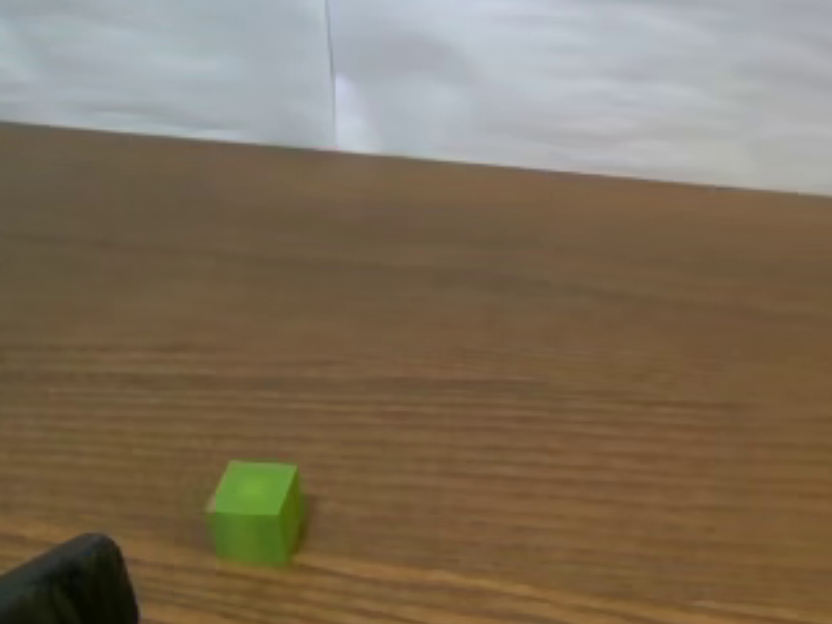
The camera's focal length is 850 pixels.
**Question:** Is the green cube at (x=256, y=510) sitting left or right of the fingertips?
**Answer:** left

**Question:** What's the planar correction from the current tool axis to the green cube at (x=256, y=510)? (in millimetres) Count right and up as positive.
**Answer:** -107, -130

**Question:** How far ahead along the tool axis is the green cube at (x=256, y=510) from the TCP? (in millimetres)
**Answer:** 163

